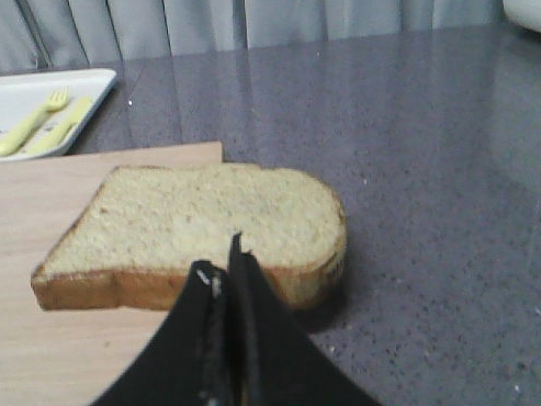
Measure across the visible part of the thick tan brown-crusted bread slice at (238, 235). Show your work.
Real size ≈ 14.0 cm
Endpoints: (62, 237), (344, 235)
Apparent size = √((344 - 62)² + (237 - 235)²) = 282 px
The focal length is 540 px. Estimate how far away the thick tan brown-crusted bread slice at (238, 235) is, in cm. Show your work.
Depth = focal length · real size / apparent size = 540 · 14.0 / 282 = 26.8 cm
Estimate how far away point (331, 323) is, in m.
0.249
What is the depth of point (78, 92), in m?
0.626
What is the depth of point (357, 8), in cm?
73.3
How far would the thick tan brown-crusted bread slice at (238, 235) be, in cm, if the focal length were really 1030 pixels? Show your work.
Depth = focal length · real size / apparent size = 1030 · 14.0 / 282 = 51.1 cm
